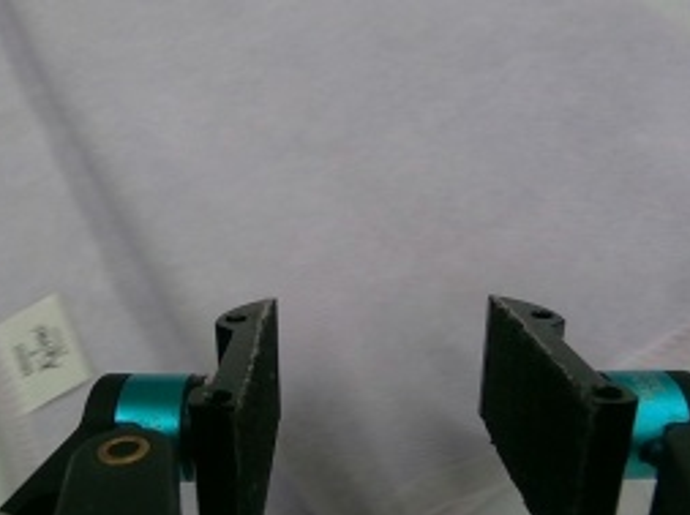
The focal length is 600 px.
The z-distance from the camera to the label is 15.7 cm.
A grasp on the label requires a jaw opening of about 2.0 cm.
